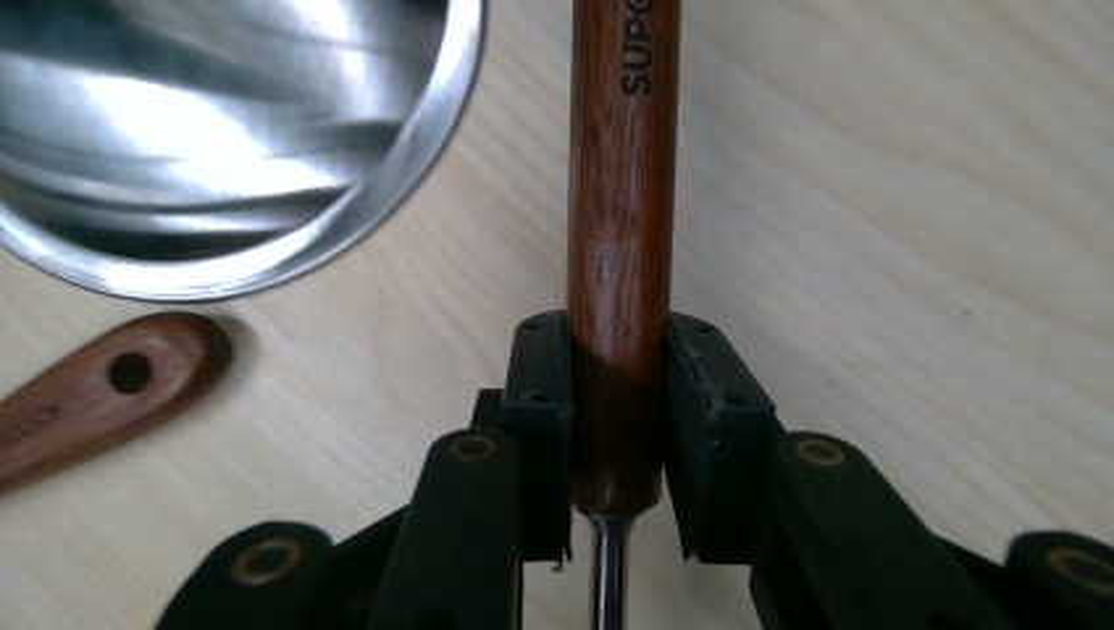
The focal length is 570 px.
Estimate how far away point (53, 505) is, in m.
0.14
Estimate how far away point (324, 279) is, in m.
0.14
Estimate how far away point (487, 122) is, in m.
0.14
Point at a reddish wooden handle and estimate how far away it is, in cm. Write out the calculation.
Pixel: (124, 384)
Opposite edges: (81, 351), (126, 440)
Apparent size = sqrt((126 - 81)^2 + (440 - 351)^2) = 100 px
True size: about 2.2 cm
Depth = focal length * true size / apparent size = 570 * 2.2 / 100 = 12.5 cm
